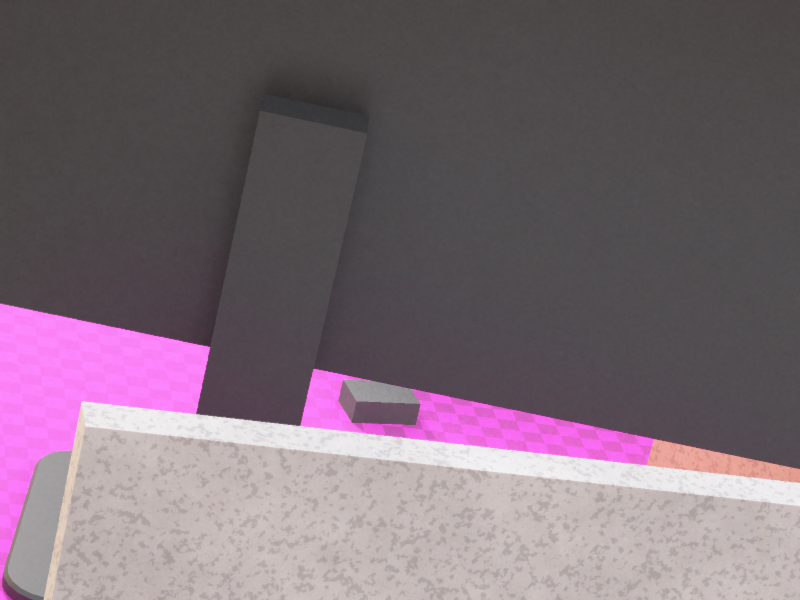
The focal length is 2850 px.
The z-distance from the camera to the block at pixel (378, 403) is 1.76 meters.
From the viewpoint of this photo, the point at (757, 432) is 1.52 meters away.
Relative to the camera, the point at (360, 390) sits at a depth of 1.77 meters.
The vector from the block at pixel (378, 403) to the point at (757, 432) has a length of 0.32 meters.
